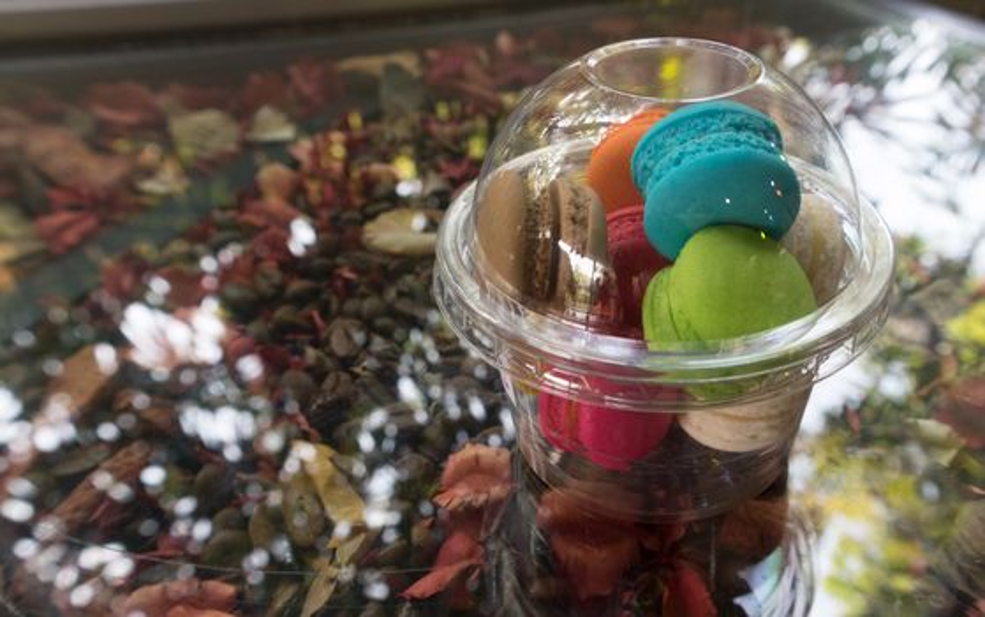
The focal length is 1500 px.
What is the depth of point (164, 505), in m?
0.39
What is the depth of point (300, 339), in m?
0.45
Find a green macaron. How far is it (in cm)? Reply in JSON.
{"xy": [725, 288], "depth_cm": 34.2}
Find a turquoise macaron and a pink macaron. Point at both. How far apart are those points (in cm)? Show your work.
Turquoise macaron: at (714, 175), depth ≈ 34.5 cm
Pink macaron: at (603, 427), depth ≈ 36.2 cm
Gap in the image plane ≈ 6.4 cm
Depth gap = 36.2 − 34.5 = 1.7 cm
Straight-line distance = √(gap in the image plane² + depth gap²) = √(6.4² + 1.7²) = 6.6 cm
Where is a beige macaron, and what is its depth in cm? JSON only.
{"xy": [543, 238], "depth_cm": 36.5}
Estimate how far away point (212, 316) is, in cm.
46.0
